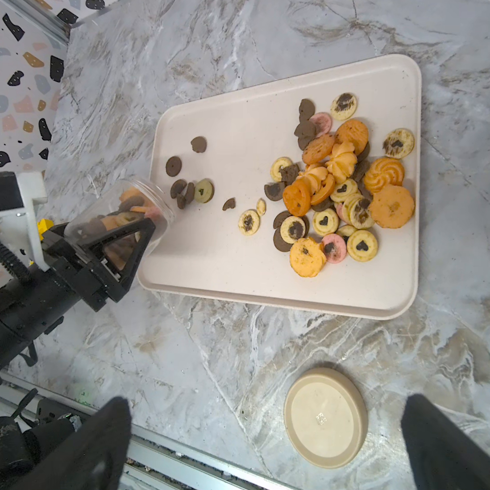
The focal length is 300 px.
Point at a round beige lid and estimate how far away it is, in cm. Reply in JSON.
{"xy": [325, 409], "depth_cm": 29.4}
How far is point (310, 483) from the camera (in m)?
0.308
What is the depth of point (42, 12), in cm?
67.7
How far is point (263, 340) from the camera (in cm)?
35.5
